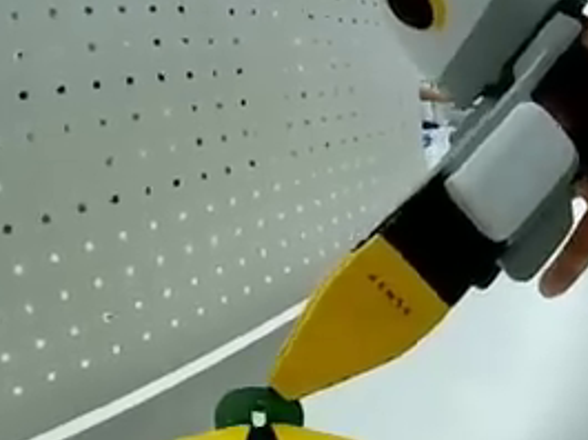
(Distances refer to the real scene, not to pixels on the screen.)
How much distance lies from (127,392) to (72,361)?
5.4cm

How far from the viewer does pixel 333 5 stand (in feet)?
1.486

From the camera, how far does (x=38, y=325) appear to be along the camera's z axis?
261mm

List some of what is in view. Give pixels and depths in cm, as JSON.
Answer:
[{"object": "big white perforated mounting board", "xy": [85, 152], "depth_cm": 27.7}, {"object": "small green plastic hook", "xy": [254, 407], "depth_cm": 12.1}]

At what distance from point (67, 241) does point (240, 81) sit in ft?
0.618

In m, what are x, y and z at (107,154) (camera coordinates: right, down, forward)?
(-0.122, -0.043, 0.289)

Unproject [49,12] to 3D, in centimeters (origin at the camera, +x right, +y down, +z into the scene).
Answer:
(-15.2, -13.2, 24.7)

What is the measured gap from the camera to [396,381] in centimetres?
32.3

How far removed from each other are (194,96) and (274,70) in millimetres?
92

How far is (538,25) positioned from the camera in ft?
0.395

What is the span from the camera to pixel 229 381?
344 millimetres

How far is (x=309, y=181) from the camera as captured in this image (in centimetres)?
44.5

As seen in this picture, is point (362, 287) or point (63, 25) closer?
point (362, 287)

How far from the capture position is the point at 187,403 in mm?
320

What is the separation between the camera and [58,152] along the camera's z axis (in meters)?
0.263

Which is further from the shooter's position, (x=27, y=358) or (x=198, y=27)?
(x=198, y=27)

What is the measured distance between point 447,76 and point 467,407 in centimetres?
21.7

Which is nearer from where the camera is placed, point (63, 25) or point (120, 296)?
point (63, 25)
